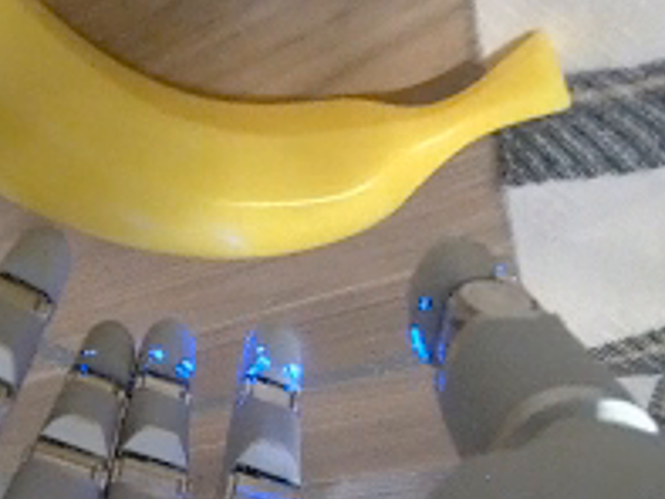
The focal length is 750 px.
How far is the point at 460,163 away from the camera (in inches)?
8.62

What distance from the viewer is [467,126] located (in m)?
0.190

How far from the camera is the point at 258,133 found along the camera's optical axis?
0.179m

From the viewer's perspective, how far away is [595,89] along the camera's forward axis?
197 millimetres

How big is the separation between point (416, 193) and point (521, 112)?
0.154ft

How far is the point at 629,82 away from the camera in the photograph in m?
0.195

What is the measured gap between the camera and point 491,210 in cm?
24.1

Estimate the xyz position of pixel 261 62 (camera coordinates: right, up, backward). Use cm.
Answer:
(-1.7, 3.7, -17.8)

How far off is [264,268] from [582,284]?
0.384ft

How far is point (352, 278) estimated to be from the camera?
0.278 metres

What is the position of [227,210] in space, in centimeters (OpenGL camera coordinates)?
(-2.6, 0.8, -18.1)

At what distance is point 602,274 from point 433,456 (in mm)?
307

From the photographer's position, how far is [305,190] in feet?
0.606

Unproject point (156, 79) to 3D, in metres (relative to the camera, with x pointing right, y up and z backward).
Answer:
(-0.041, 0.035, -0.176)

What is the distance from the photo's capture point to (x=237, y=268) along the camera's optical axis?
26.2 centimetres
